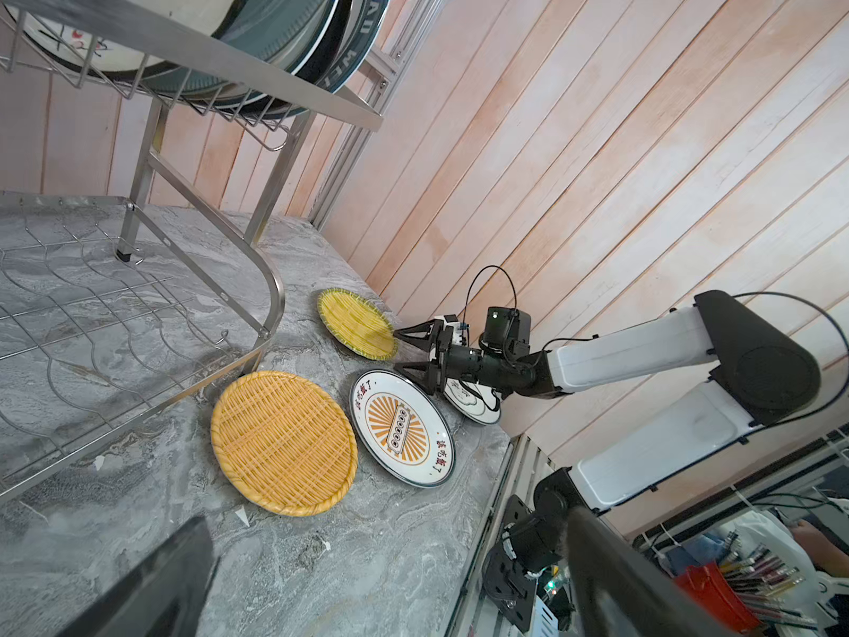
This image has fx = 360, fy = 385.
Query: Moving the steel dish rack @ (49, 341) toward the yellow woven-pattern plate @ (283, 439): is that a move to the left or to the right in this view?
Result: Right
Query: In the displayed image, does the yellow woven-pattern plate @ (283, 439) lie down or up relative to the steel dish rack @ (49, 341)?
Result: Down
